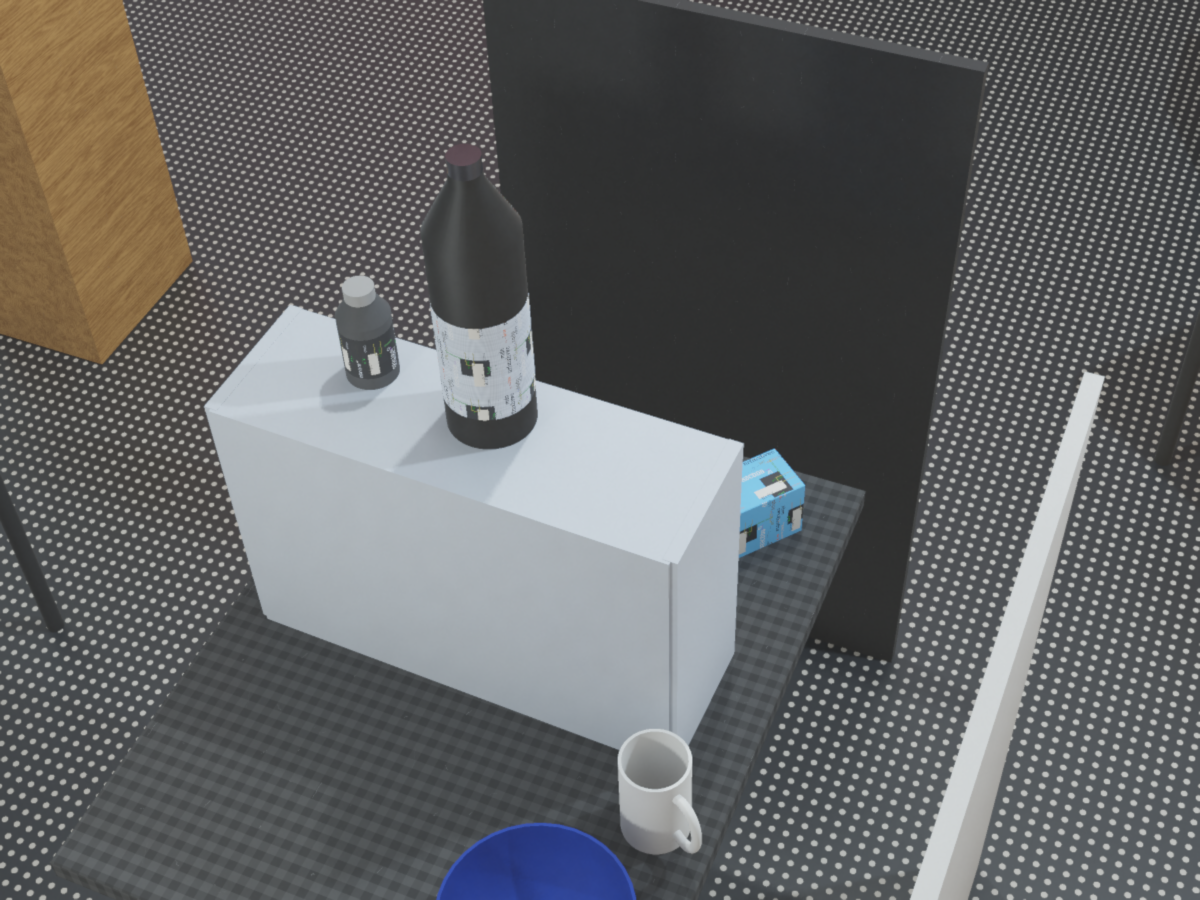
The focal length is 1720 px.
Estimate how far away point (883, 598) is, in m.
2.63
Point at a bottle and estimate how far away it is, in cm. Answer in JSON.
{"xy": [366, 336], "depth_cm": 162.4}
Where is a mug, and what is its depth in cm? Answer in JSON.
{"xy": [657, 809], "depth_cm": 163.0}
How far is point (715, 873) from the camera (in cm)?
249.2
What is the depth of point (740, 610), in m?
1.89
